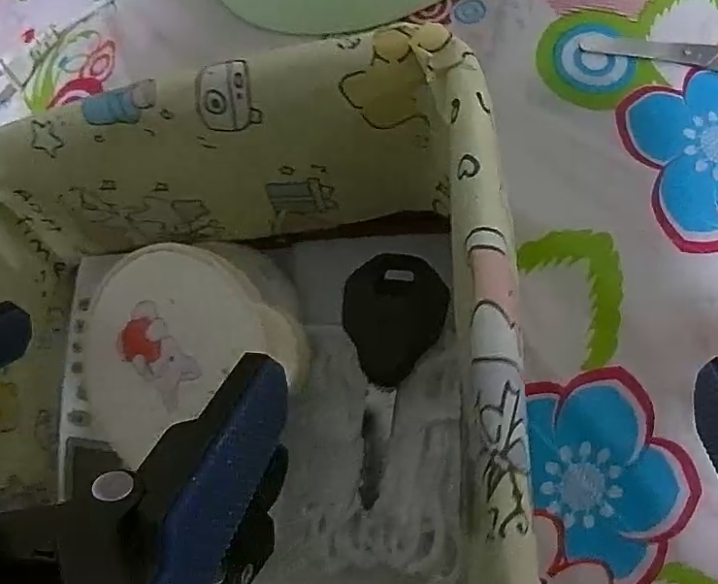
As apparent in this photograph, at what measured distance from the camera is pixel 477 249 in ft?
0.38

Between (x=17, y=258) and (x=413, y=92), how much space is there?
0.565ft

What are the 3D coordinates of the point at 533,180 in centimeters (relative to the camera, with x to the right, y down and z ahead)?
(6.7, -4.2, 22.0)

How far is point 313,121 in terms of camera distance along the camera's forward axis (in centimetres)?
15.5

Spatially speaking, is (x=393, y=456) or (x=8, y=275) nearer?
(x=393, y=456)

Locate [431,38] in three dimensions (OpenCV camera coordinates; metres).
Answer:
(0.016, -0.059, 0.131)

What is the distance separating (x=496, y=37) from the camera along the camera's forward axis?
0.803ft

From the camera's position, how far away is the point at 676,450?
0.581ft

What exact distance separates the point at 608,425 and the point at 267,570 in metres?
0.13

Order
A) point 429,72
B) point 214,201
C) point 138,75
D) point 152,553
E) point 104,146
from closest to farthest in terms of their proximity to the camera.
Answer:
point 152,553 < point 429,72 < point 104,146 < point 214,201 < point 138,75

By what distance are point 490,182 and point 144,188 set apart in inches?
4.69

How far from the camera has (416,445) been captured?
17.8 centimetres

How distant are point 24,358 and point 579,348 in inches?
8.35

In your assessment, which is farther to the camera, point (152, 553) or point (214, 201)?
point (214, 201)

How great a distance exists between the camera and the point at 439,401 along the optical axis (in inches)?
7.12

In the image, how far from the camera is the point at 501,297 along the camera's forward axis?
0.11 metres

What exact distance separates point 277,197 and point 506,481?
4.80 inches

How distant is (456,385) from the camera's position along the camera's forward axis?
0.598 feet

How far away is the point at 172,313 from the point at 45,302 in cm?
9.3

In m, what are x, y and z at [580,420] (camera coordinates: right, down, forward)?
(0.073, 0.045, 0.190)

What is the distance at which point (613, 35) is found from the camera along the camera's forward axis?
0.755 feet

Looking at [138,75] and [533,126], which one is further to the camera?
[138,75]

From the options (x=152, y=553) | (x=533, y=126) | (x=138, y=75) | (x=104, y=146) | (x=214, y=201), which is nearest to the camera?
(x=152, y=553)
